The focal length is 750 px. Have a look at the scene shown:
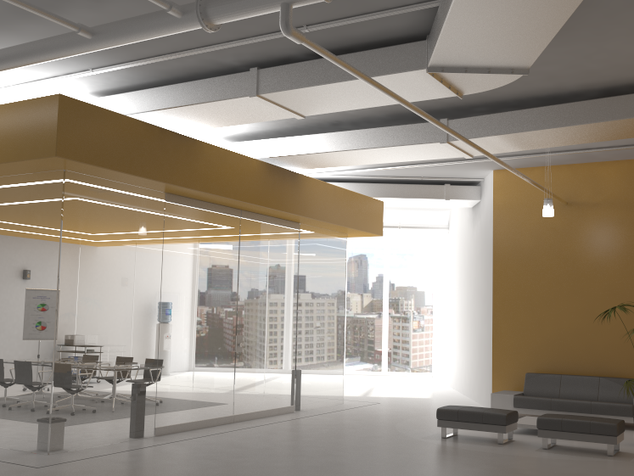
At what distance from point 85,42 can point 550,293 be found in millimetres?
9520

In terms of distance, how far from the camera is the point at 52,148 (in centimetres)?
824

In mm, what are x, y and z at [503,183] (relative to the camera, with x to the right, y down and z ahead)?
(3510, -1020, 14080)

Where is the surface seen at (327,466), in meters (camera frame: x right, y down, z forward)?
(0.11, 2.51, 8.24)

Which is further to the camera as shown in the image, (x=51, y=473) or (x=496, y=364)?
(x=496, y=364)

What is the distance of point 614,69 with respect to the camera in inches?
333

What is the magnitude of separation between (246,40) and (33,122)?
2596 mm

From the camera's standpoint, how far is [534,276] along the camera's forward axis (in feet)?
44.6

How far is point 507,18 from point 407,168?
8.13 metres

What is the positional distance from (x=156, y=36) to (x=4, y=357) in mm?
4770

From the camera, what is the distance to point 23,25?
25.3 feet

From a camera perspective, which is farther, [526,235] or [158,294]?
[526,235]

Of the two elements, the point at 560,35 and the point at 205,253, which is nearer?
the point at 560,35

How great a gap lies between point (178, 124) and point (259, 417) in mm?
4940

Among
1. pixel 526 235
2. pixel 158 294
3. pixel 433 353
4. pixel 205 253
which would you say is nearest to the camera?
pixel 158 294

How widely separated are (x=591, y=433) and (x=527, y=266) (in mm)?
4767

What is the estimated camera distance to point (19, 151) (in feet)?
28.0

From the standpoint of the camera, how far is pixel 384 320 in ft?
71.9

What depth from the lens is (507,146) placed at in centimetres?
1026

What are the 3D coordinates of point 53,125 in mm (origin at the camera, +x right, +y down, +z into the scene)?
(-2865, -1225, 8268)

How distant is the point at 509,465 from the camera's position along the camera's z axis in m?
8.51

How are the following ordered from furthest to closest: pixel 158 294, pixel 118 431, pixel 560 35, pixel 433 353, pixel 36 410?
pixel 433 353 → pixel 158 294 → pixel 118 431 → pixel 36 410 → pixel 560 35

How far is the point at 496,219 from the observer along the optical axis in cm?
1408
